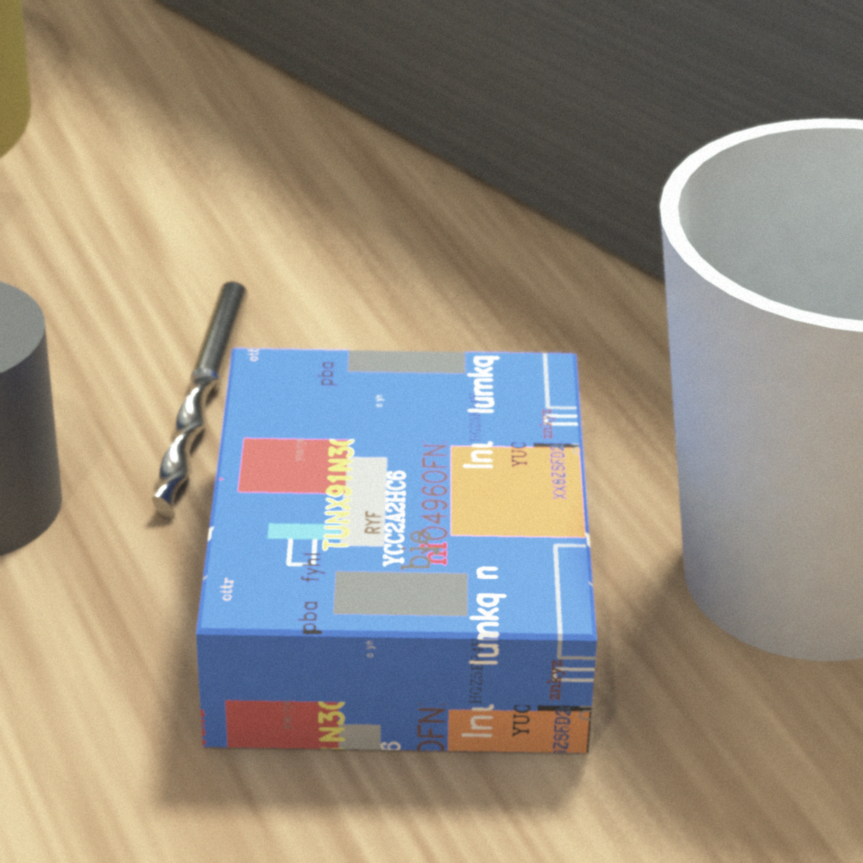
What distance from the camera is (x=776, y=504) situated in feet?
1.403

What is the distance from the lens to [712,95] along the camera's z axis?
516 millimetres

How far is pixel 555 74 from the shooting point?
551mm

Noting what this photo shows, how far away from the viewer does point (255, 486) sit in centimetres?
44.6

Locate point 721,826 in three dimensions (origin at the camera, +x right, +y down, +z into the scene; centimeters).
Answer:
(5.1, 6.9, 41.8)

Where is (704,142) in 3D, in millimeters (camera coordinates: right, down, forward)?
(60, -63, 523)

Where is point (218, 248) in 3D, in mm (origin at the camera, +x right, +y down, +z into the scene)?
(-50, -43, 564)

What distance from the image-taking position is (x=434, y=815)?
0.419 m

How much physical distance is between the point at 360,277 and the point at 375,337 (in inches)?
0.97

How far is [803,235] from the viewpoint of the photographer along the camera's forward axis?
45.9 cm

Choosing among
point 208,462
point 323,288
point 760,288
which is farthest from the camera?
point 323,288

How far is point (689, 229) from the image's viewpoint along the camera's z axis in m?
0.438

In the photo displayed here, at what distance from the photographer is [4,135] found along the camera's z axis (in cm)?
59.4

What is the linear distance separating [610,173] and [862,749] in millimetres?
169

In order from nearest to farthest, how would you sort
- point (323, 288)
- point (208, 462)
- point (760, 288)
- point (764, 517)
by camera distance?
point (764, 517) → point (760, 288) → point (208, 462) → point (323, 288)

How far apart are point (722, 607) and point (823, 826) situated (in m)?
0.053

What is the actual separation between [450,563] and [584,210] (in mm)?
156

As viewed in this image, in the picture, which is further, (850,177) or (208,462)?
(208,462)

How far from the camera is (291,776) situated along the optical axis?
0.426m

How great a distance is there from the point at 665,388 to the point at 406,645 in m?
0.128

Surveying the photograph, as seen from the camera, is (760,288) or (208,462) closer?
(760,288)

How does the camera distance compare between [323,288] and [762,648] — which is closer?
[762,648]

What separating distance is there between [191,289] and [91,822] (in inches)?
6.57
